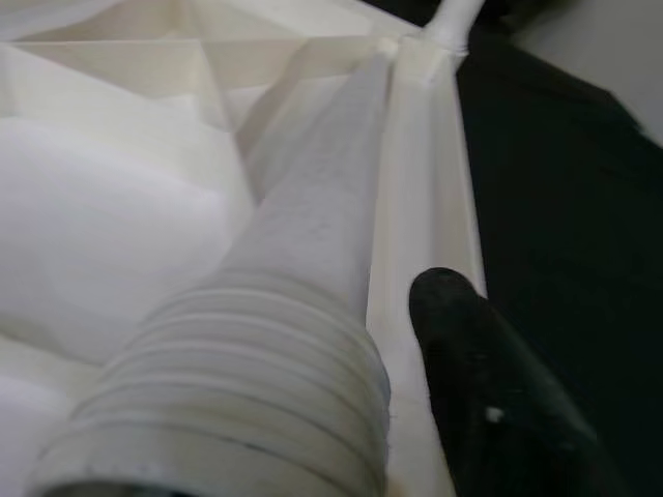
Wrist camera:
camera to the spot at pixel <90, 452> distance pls 6.4 centimeters
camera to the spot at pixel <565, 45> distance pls 81.9 centimeters
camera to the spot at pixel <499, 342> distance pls 7.1 centimeters
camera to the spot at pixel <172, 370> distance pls 7.3 centimeters
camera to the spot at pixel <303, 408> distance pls 7.0 centimeters
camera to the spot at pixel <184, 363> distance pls 7.4 centimeters
